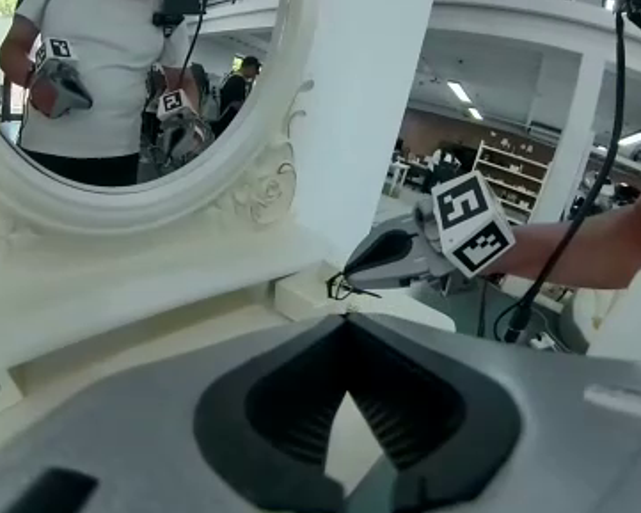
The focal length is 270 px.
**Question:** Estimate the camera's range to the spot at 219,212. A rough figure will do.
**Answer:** ~458 mm

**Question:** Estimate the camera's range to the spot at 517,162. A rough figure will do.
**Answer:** ~3764 mm

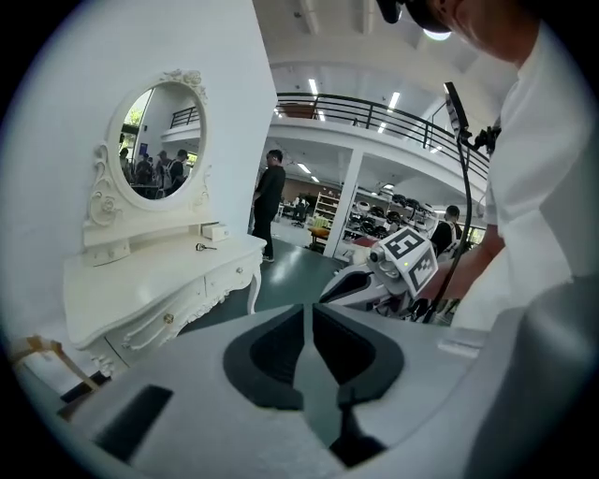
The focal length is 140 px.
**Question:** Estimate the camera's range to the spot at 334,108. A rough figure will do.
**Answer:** ~2656 mm

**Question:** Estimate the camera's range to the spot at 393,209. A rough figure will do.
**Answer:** ~2984 mm

